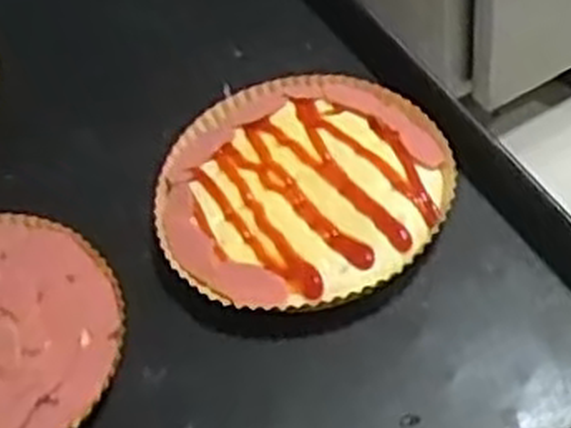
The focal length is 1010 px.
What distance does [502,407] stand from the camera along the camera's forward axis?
452 millimetres

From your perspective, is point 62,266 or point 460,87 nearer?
point 62,266

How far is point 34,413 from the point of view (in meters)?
0.463

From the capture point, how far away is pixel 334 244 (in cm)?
49.9

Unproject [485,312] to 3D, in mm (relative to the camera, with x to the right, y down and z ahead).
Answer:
(95, 47, 476)

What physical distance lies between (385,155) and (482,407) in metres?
0.144

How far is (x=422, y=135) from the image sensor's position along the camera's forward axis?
53.2 cm

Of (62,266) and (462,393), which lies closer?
(462,393)

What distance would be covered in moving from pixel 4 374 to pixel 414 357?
0.617ft

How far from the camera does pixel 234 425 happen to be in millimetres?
456

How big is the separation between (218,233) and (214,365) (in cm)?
7.3

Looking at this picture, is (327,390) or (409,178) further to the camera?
(409,178)

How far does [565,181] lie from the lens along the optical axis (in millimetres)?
1693

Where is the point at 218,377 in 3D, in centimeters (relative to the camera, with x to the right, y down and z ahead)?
(-3.0, 7.5, 47.0)

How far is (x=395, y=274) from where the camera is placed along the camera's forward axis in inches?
18.97

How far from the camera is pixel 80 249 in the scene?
519 mm

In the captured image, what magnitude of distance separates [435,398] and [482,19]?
1090 millimetres

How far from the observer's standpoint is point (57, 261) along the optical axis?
20.26 inches

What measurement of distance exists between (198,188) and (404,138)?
0.112 meters

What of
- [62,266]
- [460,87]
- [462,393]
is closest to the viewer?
[462,393]

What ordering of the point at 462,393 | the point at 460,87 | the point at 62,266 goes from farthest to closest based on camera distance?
the point at 460,87 > the point at 62,266 > the point at 462,393

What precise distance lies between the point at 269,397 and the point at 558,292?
147mm

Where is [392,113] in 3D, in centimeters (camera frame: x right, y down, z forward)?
(5.9, -5.5, 54.8)
